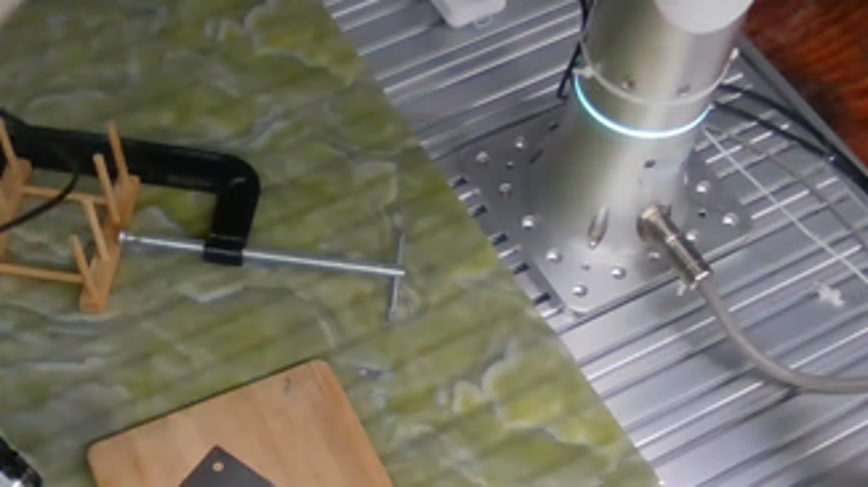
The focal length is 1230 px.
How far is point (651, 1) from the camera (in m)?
0.96
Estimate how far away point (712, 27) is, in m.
0.97
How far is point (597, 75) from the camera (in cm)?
105.5
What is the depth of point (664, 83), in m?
1.02
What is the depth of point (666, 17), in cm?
96.1
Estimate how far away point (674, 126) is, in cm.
107.4
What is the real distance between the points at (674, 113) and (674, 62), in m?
0.06
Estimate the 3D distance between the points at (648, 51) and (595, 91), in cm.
7.8
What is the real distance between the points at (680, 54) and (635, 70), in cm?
4.0
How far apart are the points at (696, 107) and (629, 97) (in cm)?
6.7
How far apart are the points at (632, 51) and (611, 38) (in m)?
0.02
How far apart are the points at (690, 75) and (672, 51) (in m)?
0.04
